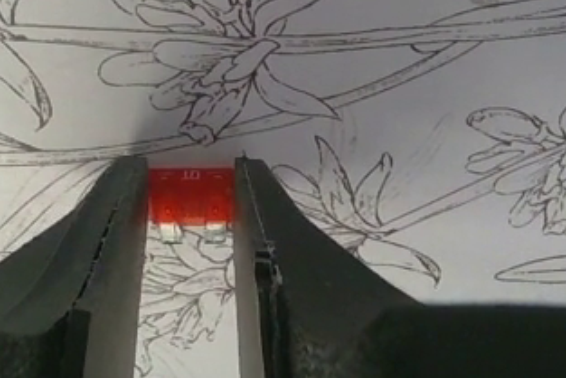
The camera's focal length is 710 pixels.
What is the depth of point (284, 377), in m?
0.07
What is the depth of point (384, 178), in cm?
15.5
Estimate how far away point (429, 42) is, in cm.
14.2
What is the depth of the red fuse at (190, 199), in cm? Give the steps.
Physical span ≈ 1.4 cm
Edge pixels: (190, 169), (190, 230)
Apparent span = 230 − 169 = 61 px
Depth = focal length × physical span ÷ apparent span = 710 × 1.4 ÷ 61 = 16.3 cm
